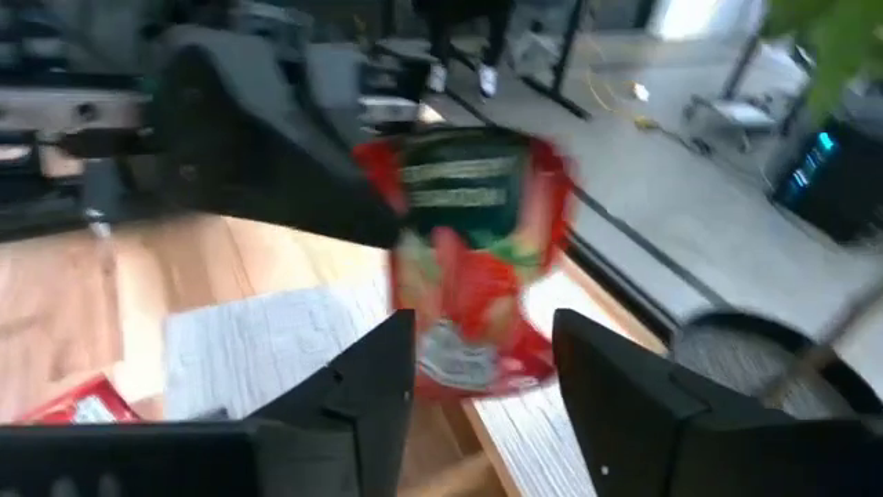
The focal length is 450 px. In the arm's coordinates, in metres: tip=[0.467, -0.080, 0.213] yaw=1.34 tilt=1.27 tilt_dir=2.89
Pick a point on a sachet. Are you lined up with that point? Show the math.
Sachet: at (475, 262)
Going straight down, the gripper lands at: (493, 327)
Error right in the image: about -0.005 m
Error up in the image: about 0.010 m
Image right, in the arm's axes = (cos(yaw), sin(yaw)) = (cos(1.34), sin(1.34)) = (0.229, 0.973)
Image up, in the arm's axes = (-sin(yaw), cos(yaw)) = (-0.973, 0.229)
Move = error right * image right + error up * image up = -0.005 * (0.229, 0.973) + 0.010 * (-0.973, 0.229) = (-0.011, -0.003) m
New position = tip + move = (0.467, -0.080) + (-0.011, -0.003) = (0.456, -0.083) m
Distance to move = sqrt((-0.011)^2 + (-0.003)^2) = 0.011 m
Lined up (within 0.02 m)? 0.011 < 0.02, so yes
